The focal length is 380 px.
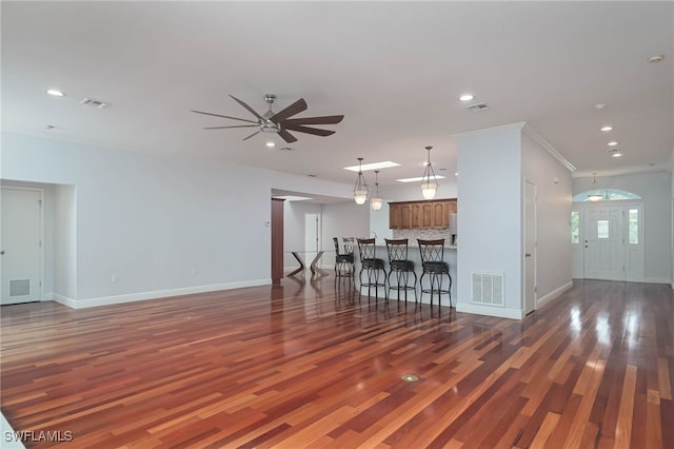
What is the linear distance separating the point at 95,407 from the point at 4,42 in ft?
9.06

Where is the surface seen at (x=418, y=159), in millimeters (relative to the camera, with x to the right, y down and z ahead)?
(1594, -1265, 7477)

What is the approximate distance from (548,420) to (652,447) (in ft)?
1.66

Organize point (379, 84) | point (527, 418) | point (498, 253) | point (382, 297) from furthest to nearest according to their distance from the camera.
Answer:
point (382, 297)
point (498, 253)
point (379, 84)
point (527, 418)

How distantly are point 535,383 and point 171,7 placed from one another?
3.74 metres

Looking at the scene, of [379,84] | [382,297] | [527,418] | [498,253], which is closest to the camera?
[527,418]

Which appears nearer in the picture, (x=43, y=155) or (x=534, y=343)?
(x=534, y=343)

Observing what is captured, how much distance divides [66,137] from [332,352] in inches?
203

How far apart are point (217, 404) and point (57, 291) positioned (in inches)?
221

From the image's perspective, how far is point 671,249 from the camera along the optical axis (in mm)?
8523

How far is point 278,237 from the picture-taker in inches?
377

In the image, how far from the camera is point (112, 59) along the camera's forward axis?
3.19 meters

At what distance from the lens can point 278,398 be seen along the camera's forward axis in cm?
272

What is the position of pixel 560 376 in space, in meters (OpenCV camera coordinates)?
(1.82, 1.24, 3.11)

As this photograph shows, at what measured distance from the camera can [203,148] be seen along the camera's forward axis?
6520mm

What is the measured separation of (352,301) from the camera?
6.54 m

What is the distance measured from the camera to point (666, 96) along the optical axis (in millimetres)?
4000

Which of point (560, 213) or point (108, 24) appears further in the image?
point (560, 213)

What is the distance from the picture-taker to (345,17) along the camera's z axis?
2555mm

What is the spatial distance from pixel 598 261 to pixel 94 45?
11.2 meters

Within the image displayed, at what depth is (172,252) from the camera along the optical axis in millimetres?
7152

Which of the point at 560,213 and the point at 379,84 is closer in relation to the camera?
the point at 379,84

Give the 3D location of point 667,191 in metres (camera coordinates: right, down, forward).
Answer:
(7.63, -0.77, 8.84)
